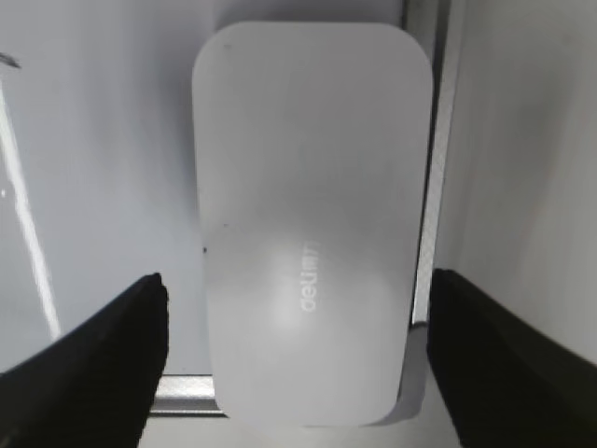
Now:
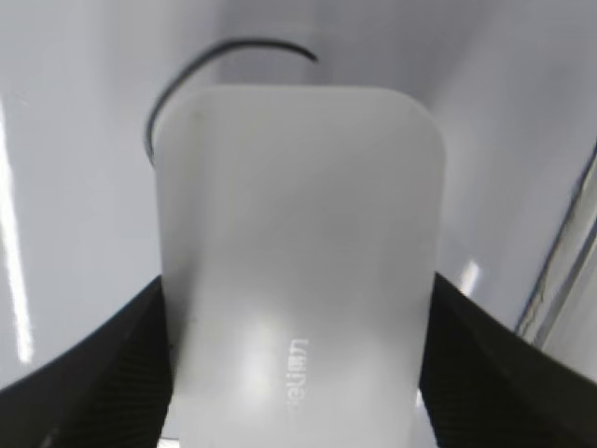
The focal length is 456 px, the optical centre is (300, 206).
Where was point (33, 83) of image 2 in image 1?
out of view
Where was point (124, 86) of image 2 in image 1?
out of view
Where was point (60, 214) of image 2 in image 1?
out of view
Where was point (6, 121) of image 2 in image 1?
out of view
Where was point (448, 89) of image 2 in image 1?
out of view
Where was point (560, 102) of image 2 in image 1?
out of view
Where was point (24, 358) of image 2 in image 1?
out of view
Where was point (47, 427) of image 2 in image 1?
on the gripper
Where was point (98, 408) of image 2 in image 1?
on the gripper
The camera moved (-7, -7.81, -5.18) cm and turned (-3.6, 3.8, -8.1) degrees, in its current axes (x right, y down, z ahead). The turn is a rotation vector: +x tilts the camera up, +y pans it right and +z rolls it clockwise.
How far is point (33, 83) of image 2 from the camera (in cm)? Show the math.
Same point in image 1: out of view, so can't triangulate
Depth by eye ≈ 16.7 cm
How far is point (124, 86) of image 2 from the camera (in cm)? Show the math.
Same point in image 1: out of view, so can't triangulate
Depth by eye ≈ 16.7 cm
